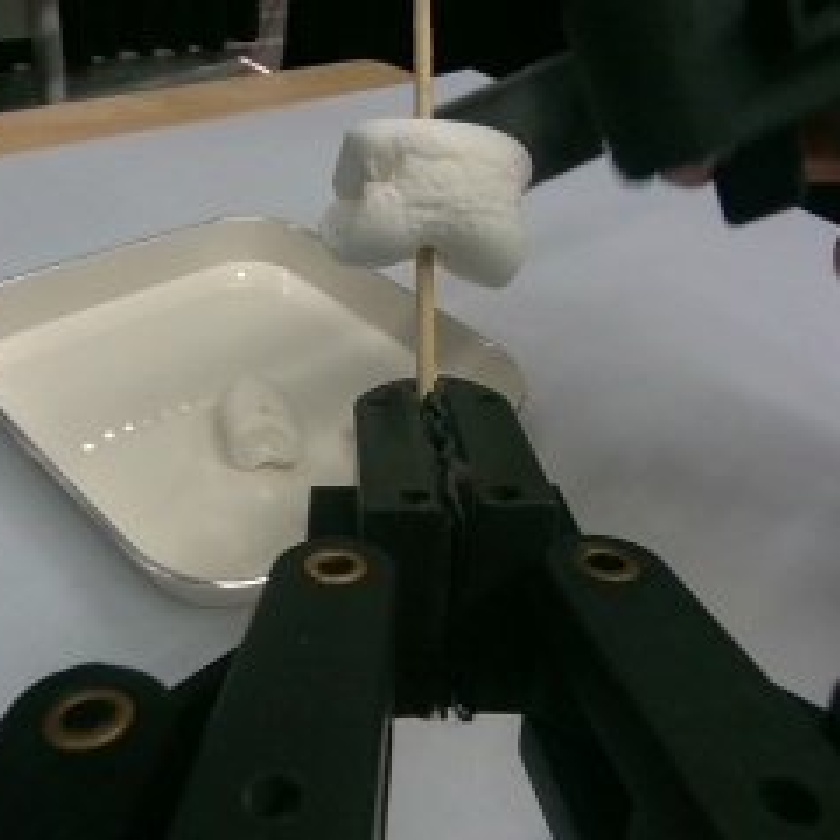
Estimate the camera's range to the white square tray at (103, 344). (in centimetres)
26.2 centimetres
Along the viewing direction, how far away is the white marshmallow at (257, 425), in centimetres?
24.0 centimetres
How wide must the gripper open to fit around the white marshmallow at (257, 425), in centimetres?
2.4 centimetres
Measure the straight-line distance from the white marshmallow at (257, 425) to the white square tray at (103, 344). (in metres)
0.067 metres
